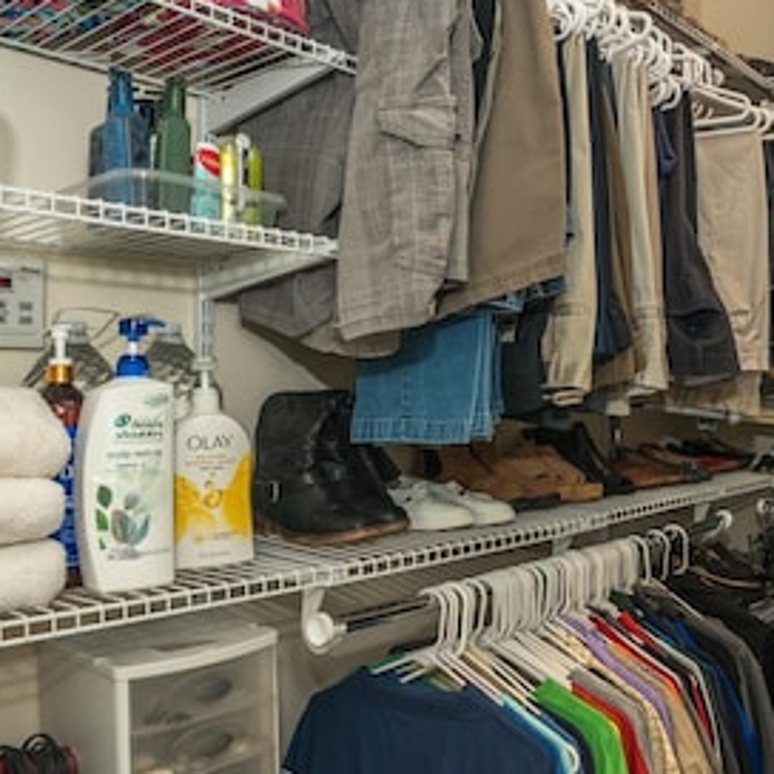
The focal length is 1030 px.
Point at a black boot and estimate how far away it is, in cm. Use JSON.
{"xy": [314, 473], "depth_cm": 132.8}
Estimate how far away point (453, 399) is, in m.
1.292
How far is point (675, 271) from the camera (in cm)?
159.6
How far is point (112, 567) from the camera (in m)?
1.008
